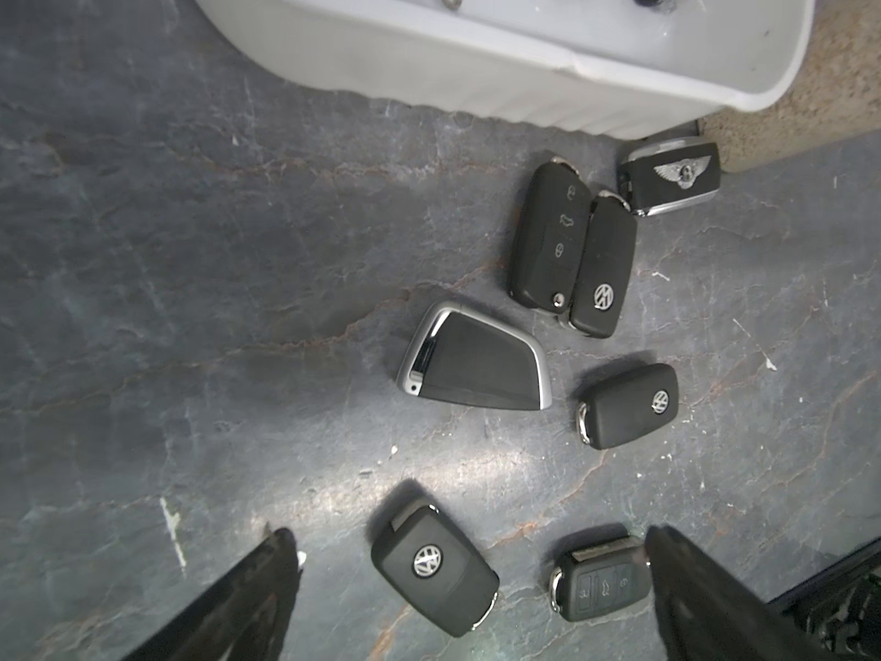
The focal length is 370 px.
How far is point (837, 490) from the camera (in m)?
0.342
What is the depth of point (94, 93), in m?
0.115
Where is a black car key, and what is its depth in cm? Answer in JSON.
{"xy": [631, 402], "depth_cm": 20.0}
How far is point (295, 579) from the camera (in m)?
0.095
